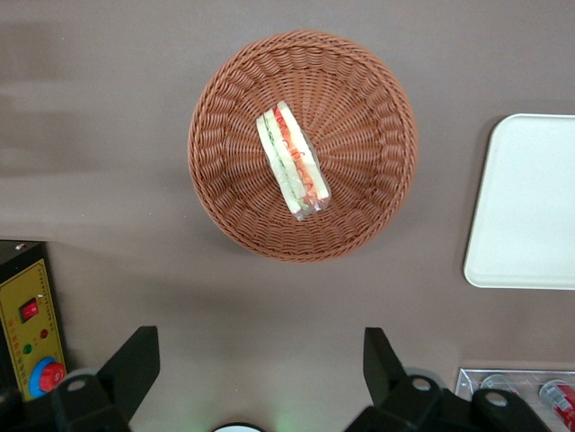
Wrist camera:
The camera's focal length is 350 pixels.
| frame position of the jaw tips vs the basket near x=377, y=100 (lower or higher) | lower |
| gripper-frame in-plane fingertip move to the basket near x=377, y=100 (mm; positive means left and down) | (-127, -157) |
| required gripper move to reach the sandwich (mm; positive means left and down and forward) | (-15, -78, 258) |
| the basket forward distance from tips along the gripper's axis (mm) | 313 |
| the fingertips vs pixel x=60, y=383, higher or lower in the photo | higher |
